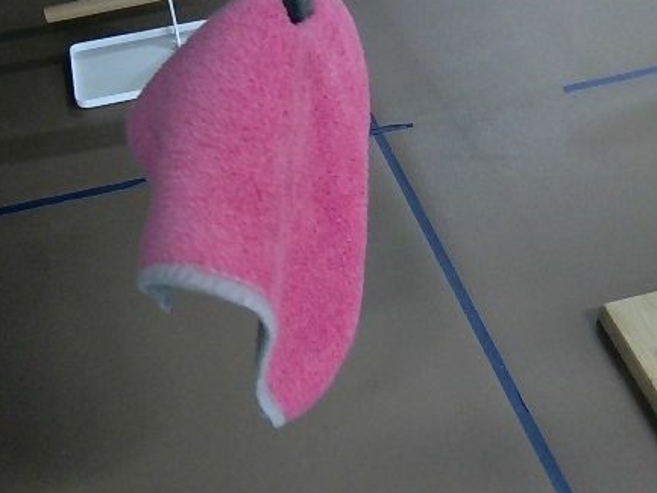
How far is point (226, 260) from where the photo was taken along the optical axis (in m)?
0.22

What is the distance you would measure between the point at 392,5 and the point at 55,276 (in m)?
0.51

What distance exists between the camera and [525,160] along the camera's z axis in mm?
670

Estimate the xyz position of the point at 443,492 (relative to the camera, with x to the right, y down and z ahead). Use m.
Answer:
(0.076, 0.162, 0.473)

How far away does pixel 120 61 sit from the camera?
0.77 metres

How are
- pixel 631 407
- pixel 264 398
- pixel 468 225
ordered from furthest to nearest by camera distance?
1. pixel 468 225
2. pixel 631 407
3. pixel 264 398

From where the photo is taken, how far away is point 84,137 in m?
0.69

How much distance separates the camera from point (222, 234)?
219mm

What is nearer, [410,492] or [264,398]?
[264,398]

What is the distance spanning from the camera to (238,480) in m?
0.48

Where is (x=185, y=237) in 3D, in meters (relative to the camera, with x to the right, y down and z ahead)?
(-0.044, -0.003, 0.213)

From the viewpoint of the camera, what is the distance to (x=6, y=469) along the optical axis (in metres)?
0.48

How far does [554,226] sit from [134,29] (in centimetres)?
52.1

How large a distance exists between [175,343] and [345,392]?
0.449 feet

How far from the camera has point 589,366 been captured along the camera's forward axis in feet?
1.74

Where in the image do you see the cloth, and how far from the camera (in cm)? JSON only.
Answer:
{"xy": [269, 191], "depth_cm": 24.2}

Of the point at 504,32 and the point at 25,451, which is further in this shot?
the point at 504,32

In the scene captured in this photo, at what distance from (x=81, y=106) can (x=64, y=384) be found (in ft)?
1.06
